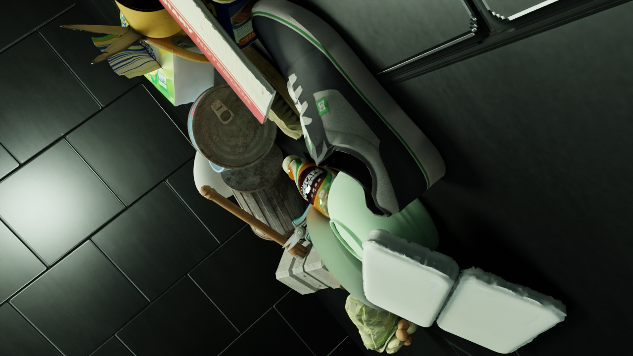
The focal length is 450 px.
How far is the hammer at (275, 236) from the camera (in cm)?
85.6
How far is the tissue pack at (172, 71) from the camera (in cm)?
75.1
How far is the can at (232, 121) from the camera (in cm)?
70.0
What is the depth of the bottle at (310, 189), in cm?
68.3
